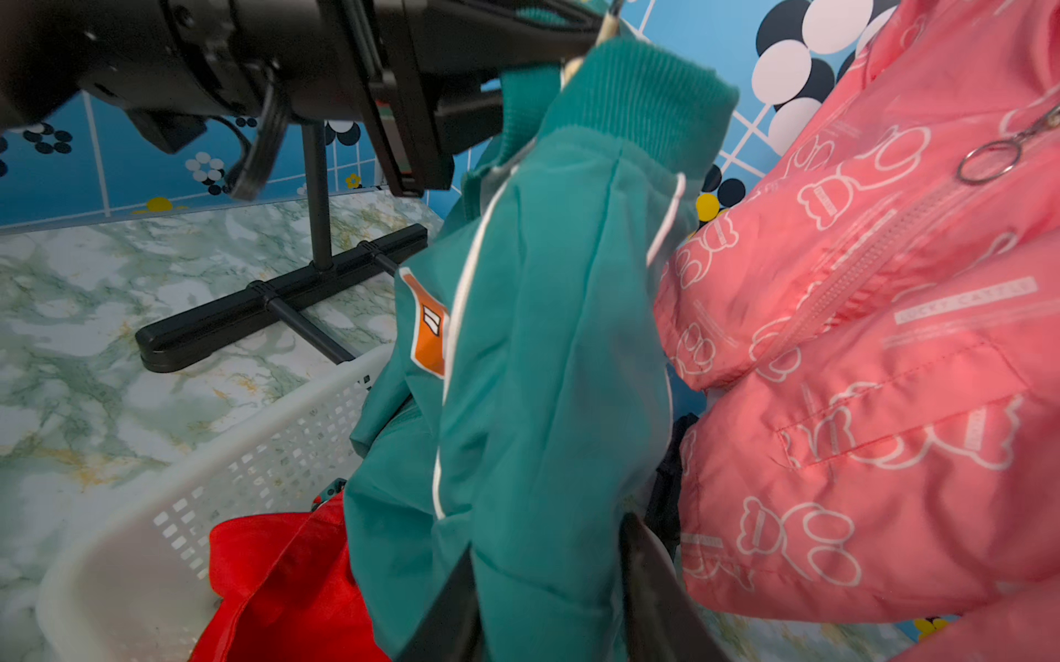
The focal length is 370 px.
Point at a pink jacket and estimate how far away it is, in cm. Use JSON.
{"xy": [863, 299], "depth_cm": 22.3}
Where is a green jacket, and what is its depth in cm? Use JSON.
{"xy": [528, 433], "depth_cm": 7.7}
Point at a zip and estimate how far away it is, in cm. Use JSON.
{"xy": [885, 244], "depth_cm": 20.9}
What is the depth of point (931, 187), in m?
0.20
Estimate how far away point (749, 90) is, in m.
0.43
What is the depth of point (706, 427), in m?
0.27
